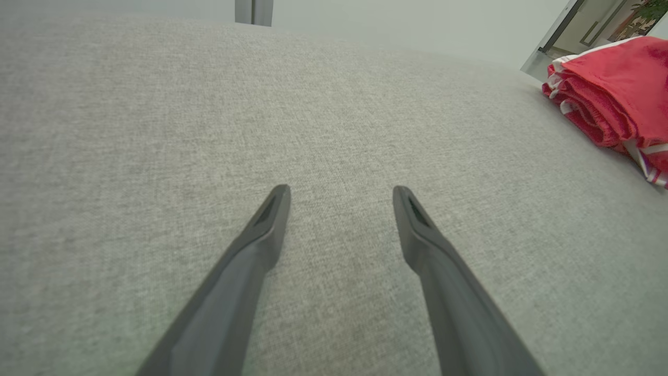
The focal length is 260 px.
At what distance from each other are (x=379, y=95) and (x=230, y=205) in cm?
15.0

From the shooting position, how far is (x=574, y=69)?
305 mm

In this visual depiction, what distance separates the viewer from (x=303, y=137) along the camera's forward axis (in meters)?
0.14

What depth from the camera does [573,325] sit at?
0.11 meters

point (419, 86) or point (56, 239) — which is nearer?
point (56, 239)

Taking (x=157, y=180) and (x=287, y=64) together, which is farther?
(x=287, y=64)

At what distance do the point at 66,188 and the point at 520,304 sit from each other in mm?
192

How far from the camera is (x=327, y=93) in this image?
0.18 metres

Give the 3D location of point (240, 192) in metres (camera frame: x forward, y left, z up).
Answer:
(0.108, 0.040, -0.006)

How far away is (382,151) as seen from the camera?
0.15 m

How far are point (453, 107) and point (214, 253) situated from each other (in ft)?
0.74

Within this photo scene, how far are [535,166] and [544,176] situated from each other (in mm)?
10

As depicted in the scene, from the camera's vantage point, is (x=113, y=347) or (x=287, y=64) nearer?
(x=113, y=347)

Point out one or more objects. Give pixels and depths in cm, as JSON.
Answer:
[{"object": "garment", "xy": [615, 99], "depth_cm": 27.1}]

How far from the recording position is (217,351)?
5.7cm

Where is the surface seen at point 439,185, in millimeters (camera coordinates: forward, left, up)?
(147, -61, -3)

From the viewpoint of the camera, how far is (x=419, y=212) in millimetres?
89

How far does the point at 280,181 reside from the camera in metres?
0.12
